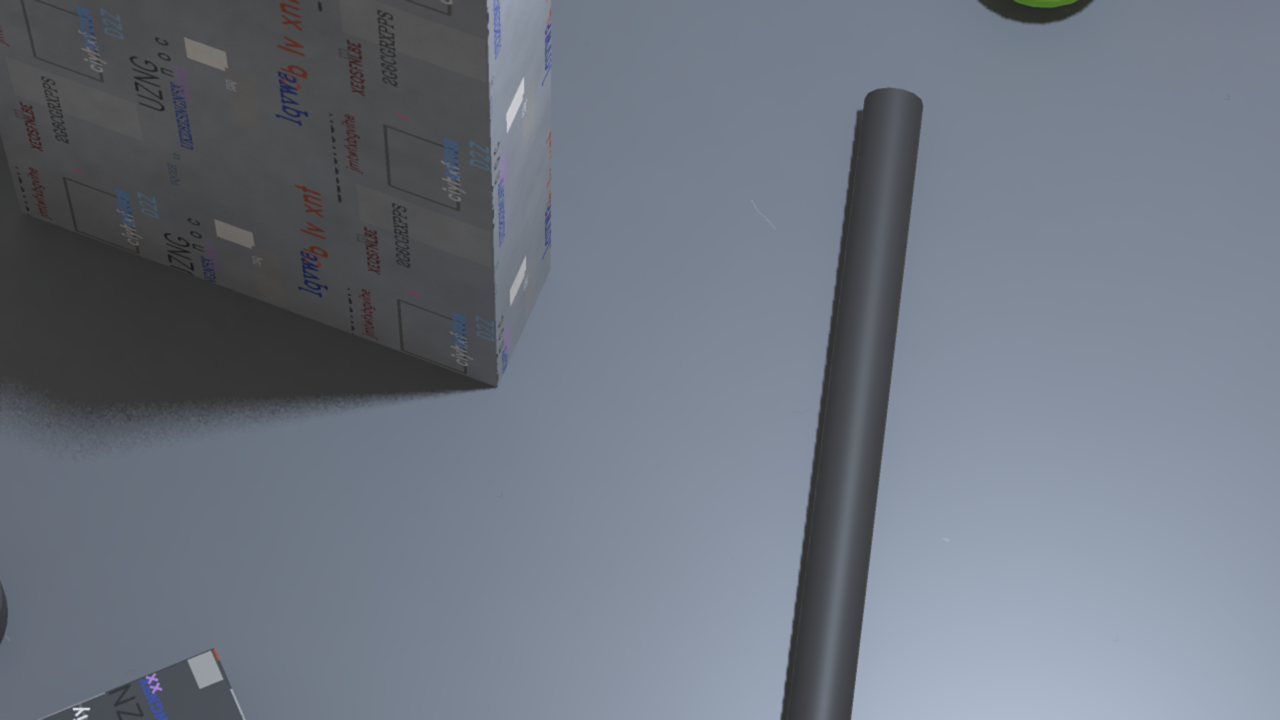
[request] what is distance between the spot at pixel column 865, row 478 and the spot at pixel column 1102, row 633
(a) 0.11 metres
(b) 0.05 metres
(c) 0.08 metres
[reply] a
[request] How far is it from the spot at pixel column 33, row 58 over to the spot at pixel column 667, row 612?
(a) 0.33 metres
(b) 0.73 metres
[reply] a
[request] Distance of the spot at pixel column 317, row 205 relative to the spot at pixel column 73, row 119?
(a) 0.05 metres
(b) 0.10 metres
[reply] b
